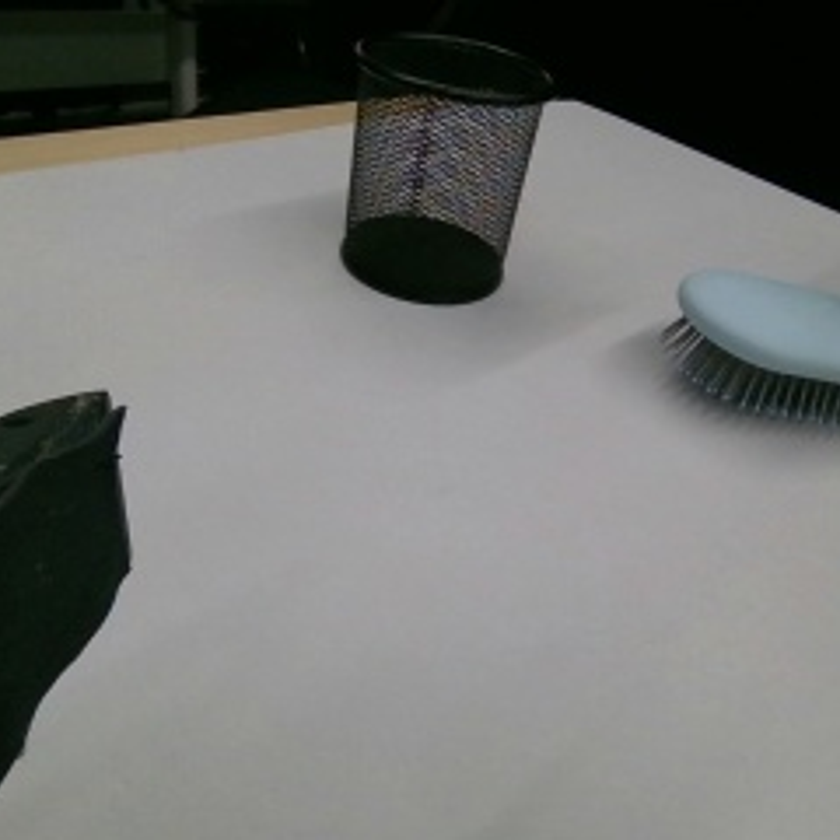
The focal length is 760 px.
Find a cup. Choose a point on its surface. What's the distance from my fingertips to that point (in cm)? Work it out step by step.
Where the fingertips would meet: at (508, 434), depth ~ 11.2 cm
Cup: at (453, 96), depth ~ 29.7 cm
Ahead = object depth - fingertip depth = 29.7 - 11.2 = 18.5 cm
Right of the fingertips ~ -0.5 cm
Down from the fingertips ~ -12.9 cm
Distance = sqrt(ahead**2 + right**2 + down**2) = sqrt(18.5**2 + (-0.5)**2 + (-12.9)**2) = 22.6 cm
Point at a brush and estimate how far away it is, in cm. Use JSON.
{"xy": [782, 351], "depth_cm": 30.3}
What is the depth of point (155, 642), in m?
0.201
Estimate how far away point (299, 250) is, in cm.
38.2
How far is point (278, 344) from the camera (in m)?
0.315
